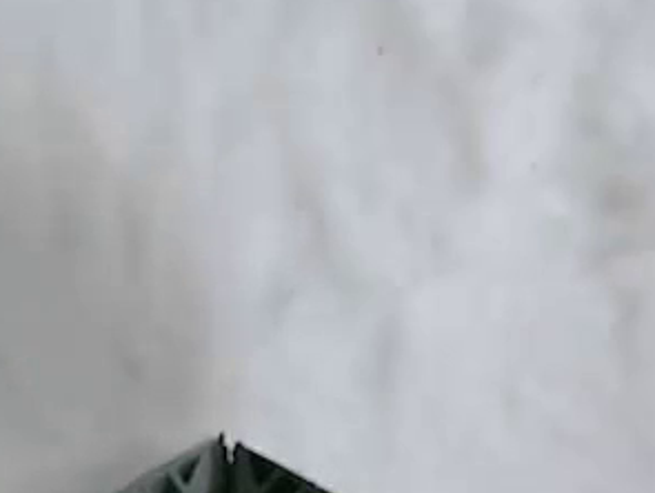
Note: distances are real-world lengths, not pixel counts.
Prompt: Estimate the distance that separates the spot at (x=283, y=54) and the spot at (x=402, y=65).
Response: About 1.5 cm

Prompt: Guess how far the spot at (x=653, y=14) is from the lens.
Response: About 12.5 cm

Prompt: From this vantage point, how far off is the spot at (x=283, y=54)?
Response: About 12.8 cm

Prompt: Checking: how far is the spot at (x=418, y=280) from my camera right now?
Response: About 13.2 cm

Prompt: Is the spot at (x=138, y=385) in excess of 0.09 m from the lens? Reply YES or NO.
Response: YES

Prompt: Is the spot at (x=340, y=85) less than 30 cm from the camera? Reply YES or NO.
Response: YES

